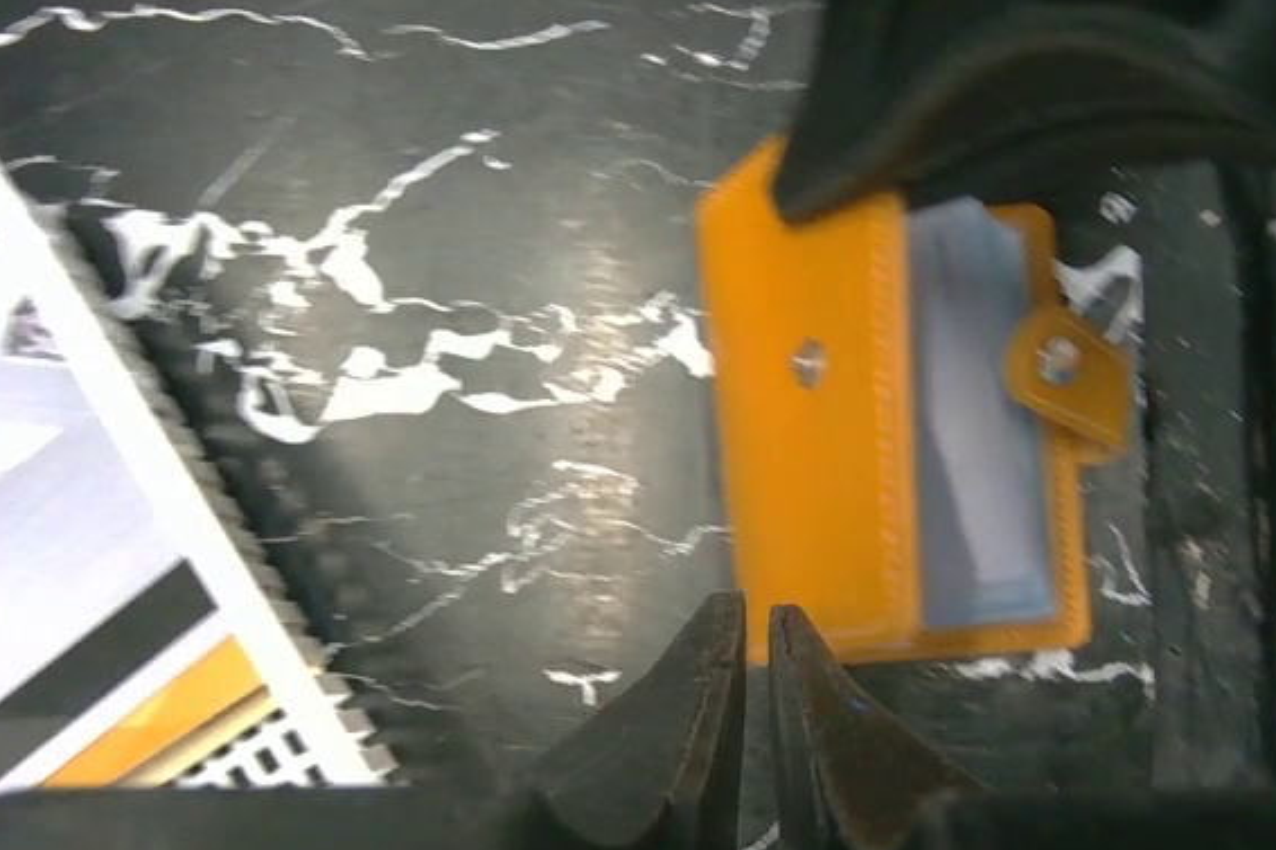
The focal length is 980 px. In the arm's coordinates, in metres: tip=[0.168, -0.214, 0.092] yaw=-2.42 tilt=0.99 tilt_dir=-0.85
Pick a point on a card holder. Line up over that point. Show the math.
Card holder: pixel (835, 289)
Spot straight below the gripper: (755, 620)
Error right in the picture ≈ 0.014 m
Error up in the picture ≈ 0.057 m
Picture right, in the arm's axes = (cos(yaw), sin(yaw)) = (cos(-2.42), sin(-2.42)) = (-0.751, -0.661)
Picture up, in the arm's axes = (-sin(yaw), cos(yaw)) = (0.661, -0.751)
Move = error right × picture right + error up × picture up = 0.014 × (-0.751, -0.661) + 0.057 × (0.661, -0.751) = (0.027, -0.052) m
New position = tip + move = (0.168, -0.214) + (0.027, -0.052) = (0.195, -0.266) m
Length of the move = √(0.027² + (-0.052)²) = 0.059 m
Already lined up (within 0.02 m)? 0.059 ≥ 0.02, so no
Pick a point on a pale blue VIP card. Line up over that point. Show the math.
Pale blue VIP card: pixel (986, 564)
Spot straight below the gripper: (755, 620)
Error right in the picture ≈ 0.050 m
Error up in the picture ≈ 0.012 m
Picture right, in the arm's axes = (cos(yaw), sin(yaw)) = (cos(-2.42), sin(-2.42)) = (-0.751, -0.661)
Picture up, in the arm's axes = (-sin(yaw), cos(yaw)) = (0.661, -0.751)
Move = error right × picture right + error up × picture up = 0.050 × (-0.751, -0.661) + 0.012 × (0.661, -0.751) = (-0.030, -0.042) m
New position = tip + move = (0.168, -0.214) + (-0.030, -0.042) = (0.138, -0.256) m
Length of the move = √((-0.030)² + (-0.042)²) = 0.052 m
Already lined up (within 0.02 m)? 0.052 ≥ 0.02, so no
